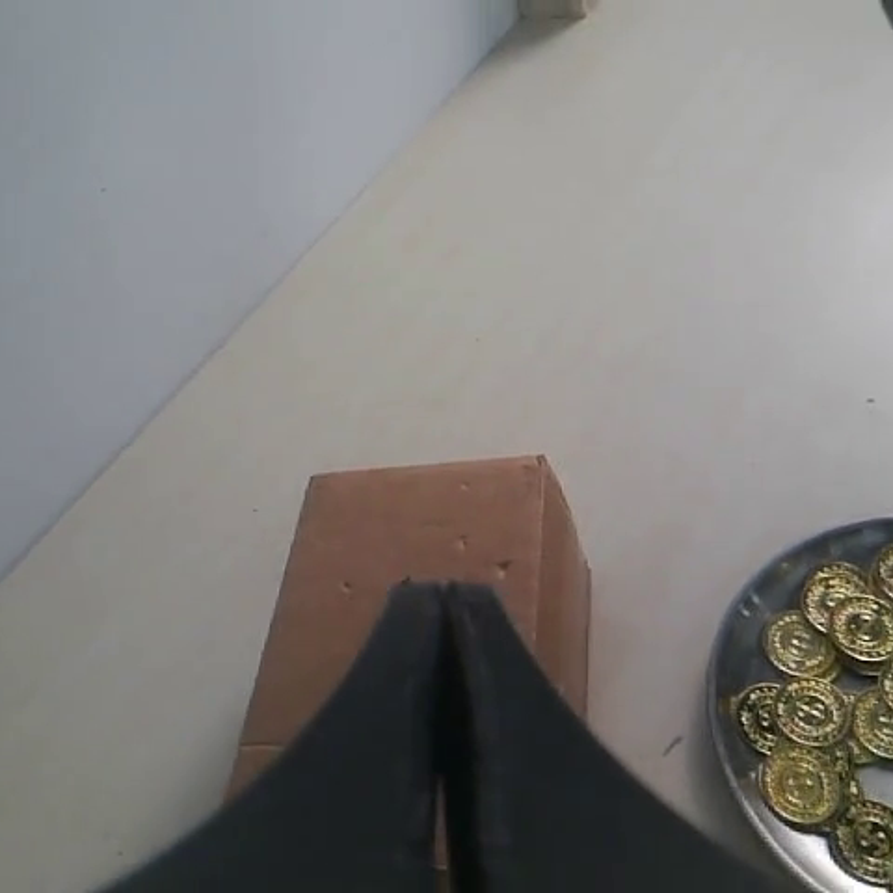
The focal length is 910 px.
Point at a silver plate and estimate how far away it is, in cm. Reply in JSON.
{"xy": [774, 590], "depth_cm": 47.6}
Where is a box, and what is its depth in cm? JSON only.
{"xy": [490, 521], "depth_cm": 43.9}
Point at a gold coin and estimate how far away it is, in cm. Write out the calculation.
Position in the image: (812, 711)
Opposite edges: (812, 679), (812, 745)
Apparent size = 745 − 679 = 66 px
True size ≈ 3.0 cm
Depth = focal length × true size / apparent size = 910 × 3.0 / 66 = 41.4 cm
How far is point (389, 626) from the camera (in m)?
0.101
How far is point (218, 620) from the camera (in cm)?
59.0
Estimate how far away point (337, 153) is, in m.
0.826
